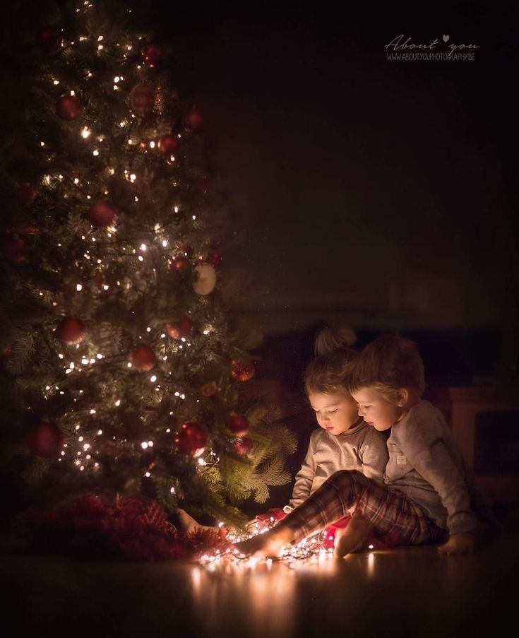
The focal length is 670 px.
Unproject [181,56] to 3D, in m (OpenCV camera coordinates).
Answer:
(-0.29, -0.98, 2.50)

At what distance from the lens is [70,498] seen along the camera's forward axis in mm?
1904

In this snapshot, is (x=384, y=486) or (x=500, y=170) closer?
(x=384, y=486)

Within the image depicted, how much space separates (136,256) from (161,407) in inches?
17.8

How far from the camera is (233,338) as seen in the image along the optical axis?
2.12m

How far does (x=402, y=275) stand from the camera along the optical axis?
2.54m

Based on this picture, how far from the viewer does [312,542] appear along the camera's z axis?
6.81 feet

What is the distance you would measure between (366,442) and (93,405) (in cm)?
89

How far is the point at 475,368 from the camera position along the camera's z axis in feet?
8.11

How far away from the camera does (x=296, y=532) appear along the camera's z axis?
74.6 inches

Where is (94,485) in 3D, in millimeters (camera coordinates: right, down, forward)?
(-473, 477, 1923)

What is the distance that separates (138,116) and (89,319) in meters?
0.62

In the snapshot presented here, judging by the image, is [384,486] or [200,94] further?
[200,94]

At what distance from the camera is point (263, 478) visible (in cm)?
227

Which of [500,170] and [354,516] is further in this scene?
[500,170]

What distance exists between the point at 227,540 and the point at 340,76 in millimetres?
1712

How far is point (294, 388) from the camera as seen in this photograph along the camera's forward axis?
2439 millimetres

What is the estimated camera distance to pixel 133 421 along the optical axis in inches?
77.7

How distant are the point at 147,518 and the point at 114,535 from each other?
0.44ft

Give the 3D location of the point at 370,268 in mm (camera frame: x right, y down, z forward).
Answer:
(422, -191, 2553)

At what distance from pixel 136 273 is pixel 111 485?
2.01ft
